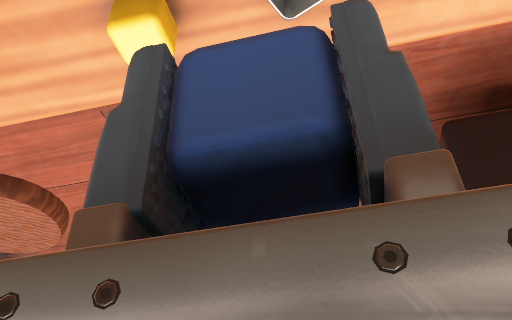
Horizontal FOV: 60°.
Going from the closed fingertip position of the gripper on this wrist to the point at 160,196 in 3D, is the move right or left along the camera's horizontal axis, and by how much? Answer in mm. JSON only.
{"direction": "left", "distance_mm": 22}

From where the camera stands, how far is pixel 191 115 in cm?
10.0

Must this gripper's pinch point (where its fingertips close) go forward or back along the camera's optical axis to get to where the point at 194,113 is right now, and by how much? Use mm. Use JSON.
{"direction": "back", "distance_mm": 29}

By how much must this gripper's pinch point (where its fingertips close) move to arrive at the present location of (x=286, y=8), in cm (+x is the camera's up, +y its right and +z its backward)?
(9.4, 2.2, -21.7)

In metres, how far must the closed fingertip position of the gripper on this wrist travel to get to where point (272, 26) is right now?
0.267

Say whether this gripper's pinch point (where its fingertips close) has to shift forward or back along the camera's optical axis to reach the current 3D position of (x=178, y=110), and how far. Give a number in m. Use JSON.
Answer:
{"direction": "back", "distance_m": 0.025}

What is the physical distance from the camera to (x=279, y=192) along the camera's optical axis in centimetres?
10.1

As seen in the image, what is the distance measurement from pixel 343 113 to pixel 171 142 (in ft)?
0.126

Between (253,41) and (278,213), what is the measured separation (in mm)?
43

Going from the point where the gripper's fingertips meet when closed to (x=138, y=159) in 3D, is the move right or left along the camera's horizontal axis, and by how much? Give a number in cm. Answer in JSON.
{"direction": "left", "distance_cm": 2.7}

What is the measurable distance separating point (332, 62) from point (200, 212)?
0.159 feet

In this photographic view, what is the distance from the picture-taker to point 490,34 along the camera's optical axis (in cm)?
140.1

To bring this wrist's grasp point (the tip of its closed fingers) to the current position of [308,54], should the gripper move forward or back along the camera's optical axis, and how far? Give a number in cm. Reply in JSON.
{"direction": "back", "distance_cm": 2.6}

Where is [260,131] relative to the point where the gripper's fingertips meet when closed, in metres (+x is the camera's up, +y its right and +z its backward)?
(-0.018, -0.001, 0.036)

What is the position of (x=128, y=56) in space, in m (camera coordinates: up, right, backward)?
(0.081, -0.100, -0.347)

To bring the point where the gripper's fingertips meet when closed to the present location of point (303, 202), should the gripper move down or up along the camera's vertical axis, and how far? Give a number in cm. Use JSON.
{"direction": "down", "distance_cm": 3.4}

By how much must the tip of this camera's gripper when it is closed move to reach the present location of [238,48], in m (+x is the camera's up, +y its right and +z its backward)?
(0.003, -0.006, 0.019)

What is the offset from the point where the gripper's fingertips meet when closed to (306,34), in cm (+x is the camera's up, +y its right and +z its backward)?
(0.6, 1.1, 2.1)

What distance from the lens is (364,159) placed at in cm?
8.3

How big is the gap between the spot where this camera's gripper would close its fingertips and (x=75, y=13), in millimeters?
294
